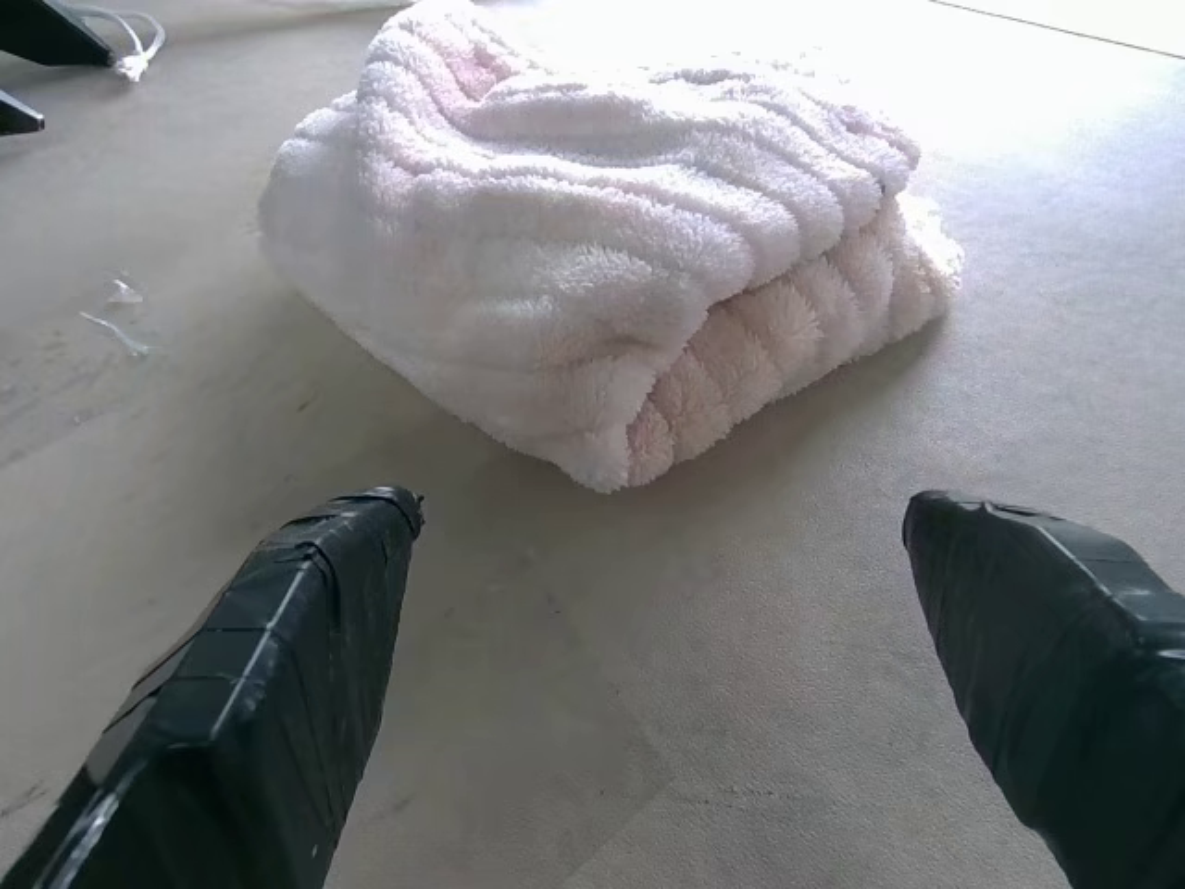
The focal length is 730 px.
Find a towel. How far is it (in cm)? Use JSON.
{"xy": [593, 262], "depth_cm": 12.6}
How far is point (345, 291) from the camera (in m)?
0.17
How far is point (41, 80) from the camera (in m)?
0.32
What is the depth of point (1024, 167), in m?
0.20
